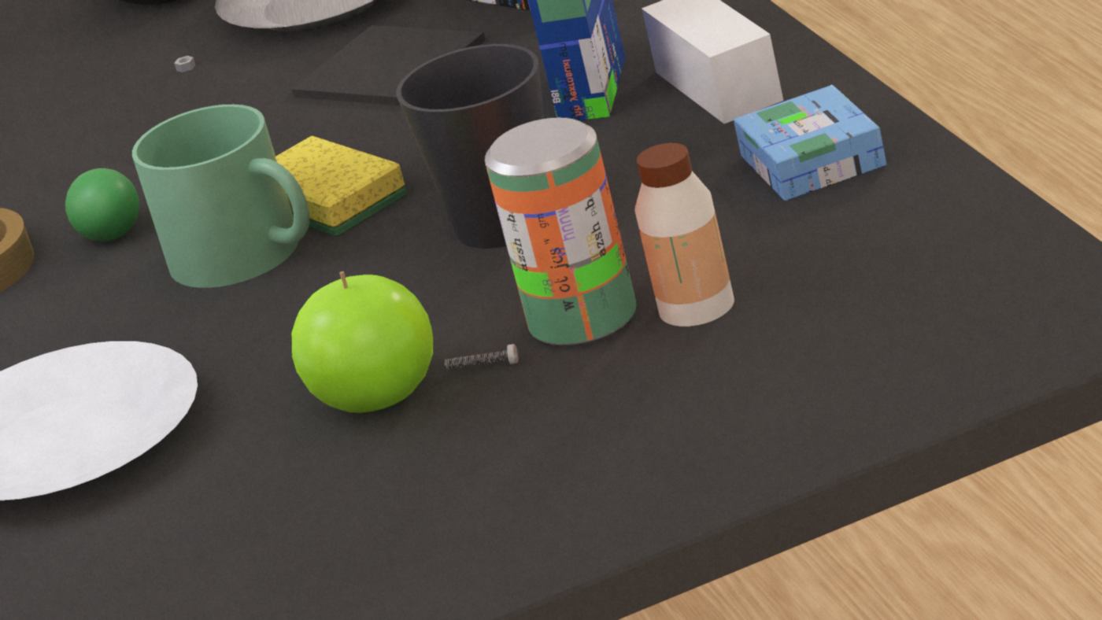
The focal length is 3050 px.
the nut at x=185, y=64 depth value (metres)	2.28
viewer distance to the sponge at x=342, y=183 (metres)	2.00
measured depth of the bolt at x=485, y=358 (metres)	1.79
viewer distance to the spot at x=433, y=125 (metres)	1.88
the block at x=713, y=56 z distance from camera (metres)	1.98
